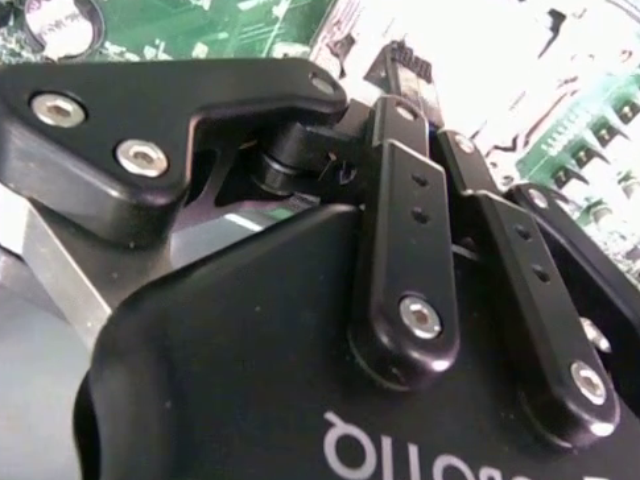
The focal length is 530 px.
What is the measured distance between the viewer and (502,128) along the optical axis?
0.591 feet

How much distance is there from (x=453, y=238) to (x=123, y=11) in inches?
5.15

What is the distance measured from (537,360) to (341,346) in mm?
27

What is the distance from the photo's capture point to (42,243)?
7.3 cm

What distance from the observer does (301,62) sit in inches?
4.38

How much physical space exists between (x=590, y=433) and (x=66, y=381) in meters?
0.124

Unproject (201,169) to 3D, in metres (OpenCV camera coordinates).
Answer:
(-0.021, -0.013, 0.096)

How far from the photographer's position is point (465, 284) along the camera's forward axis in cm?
8.4

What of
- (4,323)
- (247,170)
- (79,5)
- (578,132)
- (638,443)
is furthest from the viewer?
(578,132)

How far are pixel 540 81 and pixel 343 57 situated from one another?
0.209 ft

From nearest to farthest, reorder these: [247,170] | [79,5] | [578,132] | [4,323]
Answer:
[247,170] → [4,323] → [79,5] → [578,132]

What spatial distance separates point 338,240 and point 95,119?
38 millimetres

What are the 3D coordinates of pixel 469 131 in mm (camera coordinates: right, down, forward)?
(51, -37, 180)

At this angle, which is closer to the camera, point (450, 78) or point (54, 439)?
point (54, 439)

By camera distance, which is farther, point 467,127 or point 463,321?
point 467,127

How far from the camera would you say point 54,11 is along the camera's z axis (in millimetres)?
163

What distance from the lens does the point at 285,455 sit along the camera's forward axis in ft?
0.164

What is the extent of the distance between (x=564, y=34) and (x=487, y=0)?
0.089 ft

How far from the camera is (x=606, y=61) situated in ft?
0.545

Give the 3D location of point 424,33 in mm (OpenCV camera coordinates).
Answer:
(31, -62, 160)

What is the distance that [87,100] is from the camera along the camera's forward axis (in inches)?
2.97

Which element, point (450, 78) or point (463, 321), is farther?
point (450, 78)

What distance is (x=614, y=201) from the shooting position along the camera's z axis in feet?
0.669
